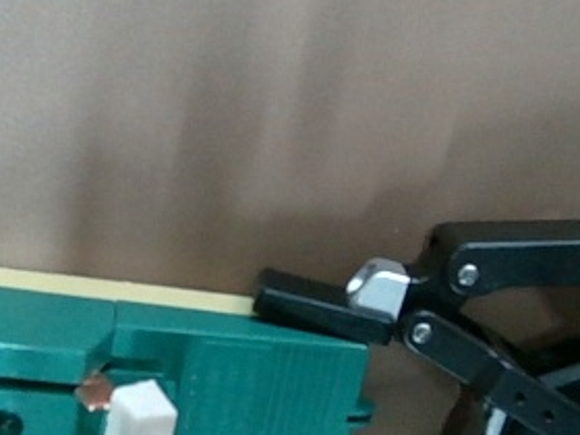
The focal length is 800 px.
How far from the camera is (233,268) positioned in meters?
0.23

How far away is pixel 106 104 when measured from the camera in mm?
206

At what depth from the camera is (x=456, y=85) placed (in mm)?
226

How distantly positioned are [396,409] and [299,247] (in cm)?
6.4

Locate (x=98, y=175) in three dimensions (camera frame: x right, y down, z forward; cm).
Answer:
(-5.1, -1.1, 21.1)

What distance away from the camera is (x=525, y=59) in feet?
0.75

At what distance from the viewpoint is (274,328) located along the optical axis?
0.681 feet

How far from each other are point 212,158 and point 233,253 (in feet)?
0.09

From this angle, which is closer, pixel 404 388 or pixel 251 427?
pixel 251 427

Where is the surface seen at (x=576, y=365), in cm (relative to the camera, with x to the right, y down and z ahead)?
(7.4, 3.9, 21.2)

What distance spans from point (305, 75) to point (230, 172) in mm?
33

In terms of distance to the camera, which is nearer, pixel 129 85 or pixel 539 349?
pixel 129 85

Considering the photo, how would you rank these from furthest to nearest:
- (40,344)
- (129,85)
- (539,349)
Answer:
(539,349), (129,85), (40,344)

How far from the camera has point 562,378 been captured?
0.21 metres

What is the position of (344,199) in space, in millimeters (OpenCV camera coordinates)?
(15, -5, 228)

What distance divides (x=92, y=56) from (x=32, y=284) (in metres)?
0.06

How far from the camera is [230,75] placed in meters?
0.21

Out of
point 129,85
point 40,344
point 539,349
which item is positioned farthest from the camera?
point 539,349

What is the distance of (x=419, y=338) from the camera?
207 millimetres

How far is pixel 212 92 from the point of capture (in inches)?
8.33

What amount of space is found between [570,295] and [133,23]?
0.504 feet

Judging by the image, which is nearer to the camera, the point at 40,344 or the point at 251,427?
the point at 40,344

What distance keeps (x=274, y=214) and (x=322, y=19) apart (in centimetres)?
5.4
